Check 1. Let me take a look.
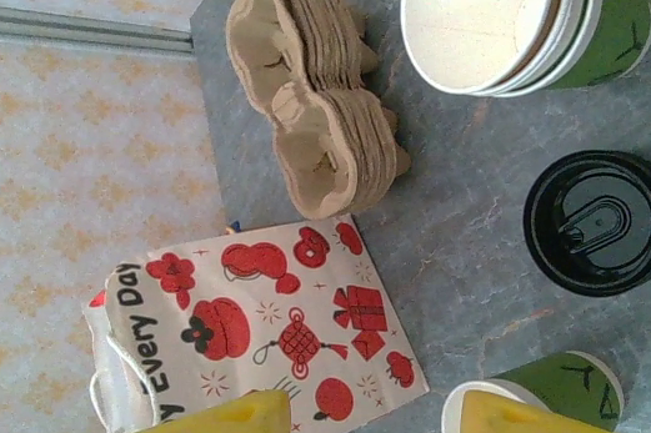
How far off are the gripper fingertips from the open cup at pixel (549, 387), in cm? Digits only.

23

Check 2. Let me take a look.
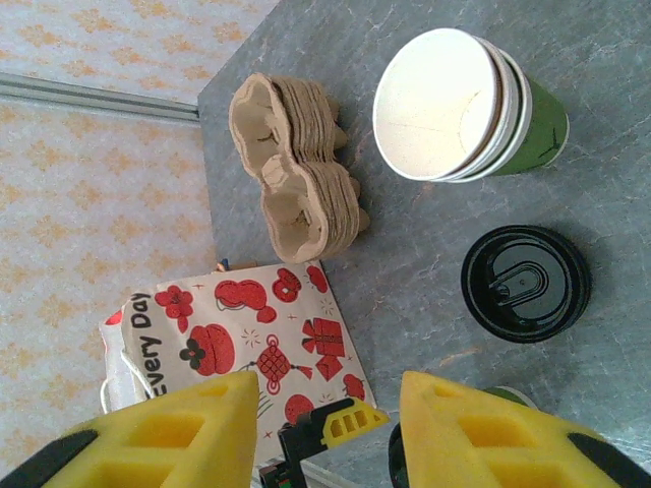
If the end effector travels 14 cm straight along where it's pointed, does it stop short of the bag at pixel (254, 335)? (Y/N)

Y.

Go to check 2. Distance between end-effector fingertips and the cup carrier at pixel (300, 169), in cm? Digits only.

34

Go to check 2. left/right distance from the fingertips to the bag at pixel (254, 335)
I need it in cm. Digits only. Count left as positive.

8

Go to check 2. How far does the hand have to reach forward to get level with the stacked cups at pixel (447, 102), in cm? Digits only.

17

